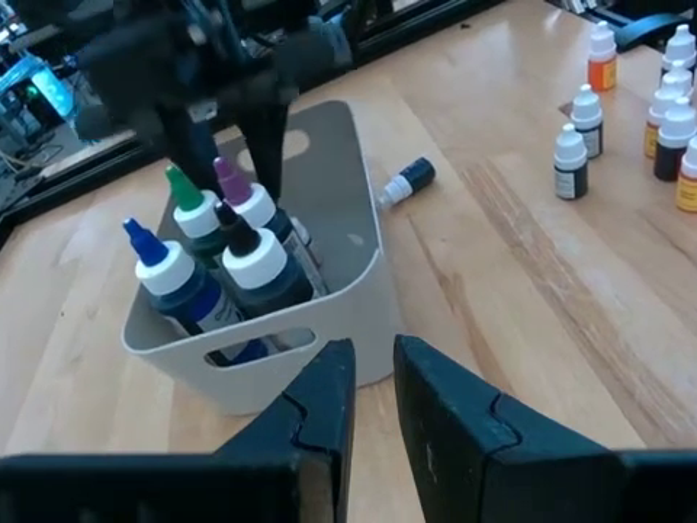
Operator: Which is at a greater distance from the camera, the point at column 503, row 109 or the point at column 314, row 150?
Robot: the point at column 503, row 109
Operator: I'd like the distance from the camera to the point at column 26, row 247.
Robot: 56.0 centimeters
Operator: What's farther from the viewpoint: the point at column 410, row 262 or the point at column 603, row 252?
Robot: the point at column 410, row 262
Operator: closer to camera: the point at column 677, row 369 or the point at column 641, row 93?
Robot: the point at column 677, row 369
